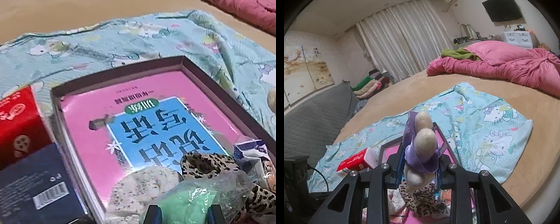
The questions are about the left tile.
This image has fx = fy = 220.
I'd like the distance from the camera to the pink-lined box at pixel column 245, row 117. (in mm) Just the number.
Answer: 273
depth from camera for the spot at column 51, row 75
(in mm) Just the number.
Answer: 371
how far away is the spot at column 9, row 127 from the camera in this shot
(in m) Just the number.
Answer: 0.172
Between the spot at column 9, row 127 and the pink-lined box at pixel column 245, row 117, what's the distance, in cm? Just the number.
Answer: 28.0
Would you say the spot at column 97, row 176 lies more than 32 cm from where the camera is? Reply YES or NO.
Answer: NO
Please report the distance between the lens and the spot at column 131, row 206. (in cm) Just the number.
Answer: 18.1
